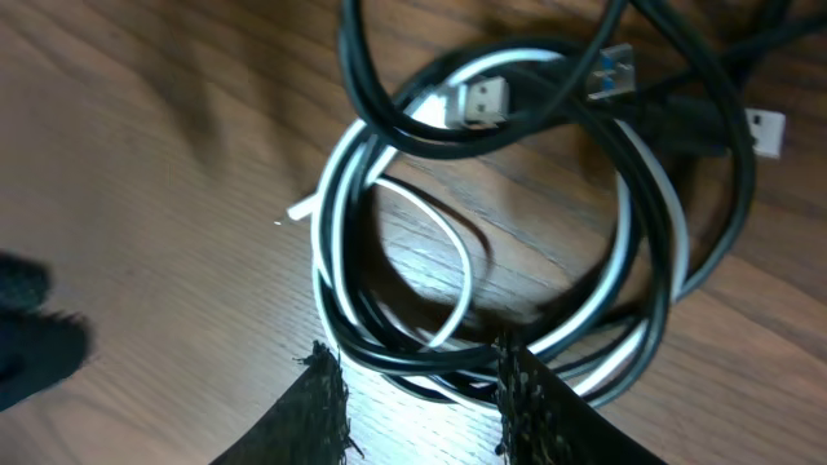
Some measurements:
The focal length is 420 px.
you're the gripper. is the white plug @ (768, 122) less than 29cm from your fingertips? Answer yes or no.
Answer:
yes
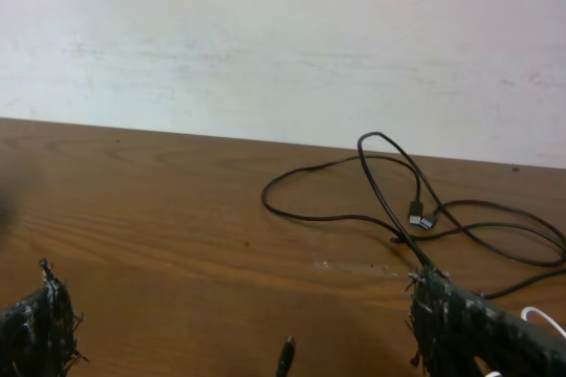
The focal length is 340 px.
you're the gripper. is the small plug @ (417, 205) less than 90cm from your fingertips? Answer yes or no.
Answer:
yes
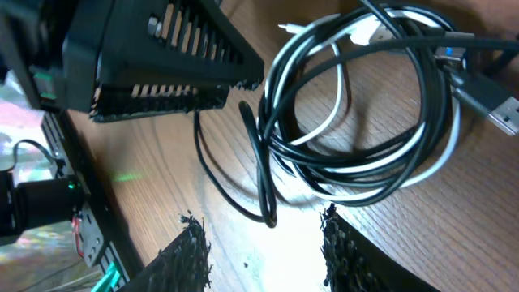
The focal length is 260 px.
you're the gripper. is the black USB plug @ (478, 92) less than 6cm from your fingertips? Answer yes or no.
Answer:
no
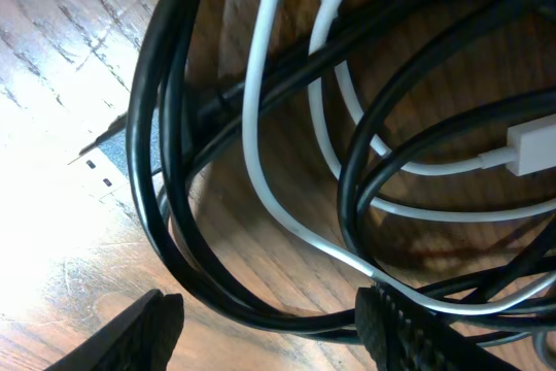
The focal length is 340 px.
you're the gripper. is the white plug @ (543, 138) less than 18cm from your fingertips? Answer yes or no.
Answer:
yes
